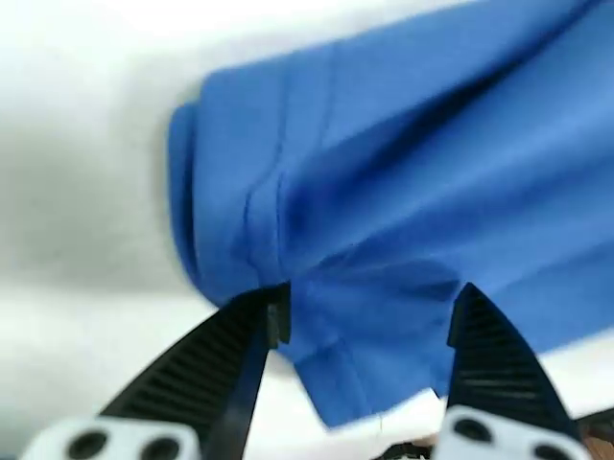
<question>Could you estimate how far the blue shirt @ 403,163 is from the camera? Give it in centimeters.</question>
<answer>About 9.5 cm.</answer>
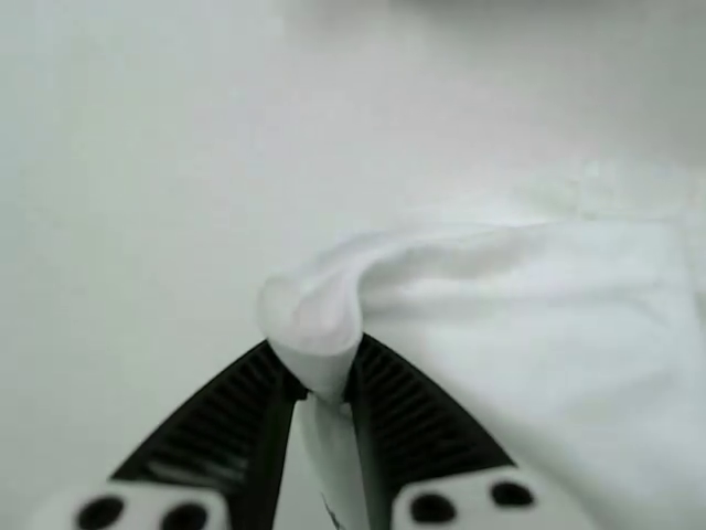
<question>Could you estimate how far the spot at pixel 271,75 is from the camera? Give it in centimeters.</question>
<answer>About 19.8 cm.</answer>
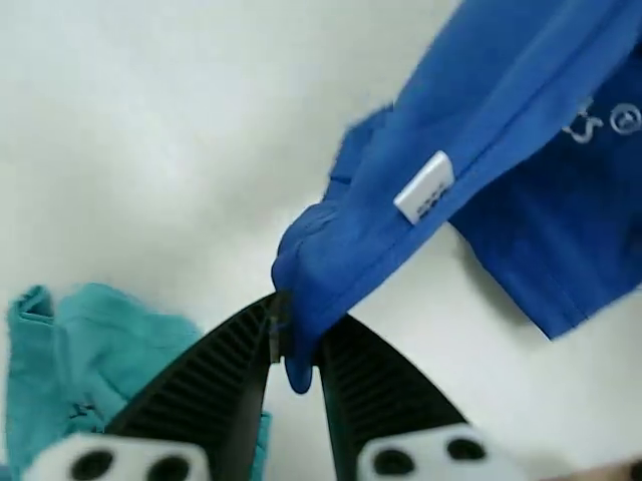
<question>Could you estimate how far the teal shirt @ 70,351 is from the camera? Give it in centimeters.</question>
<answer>About 24.4 cm.</answer>
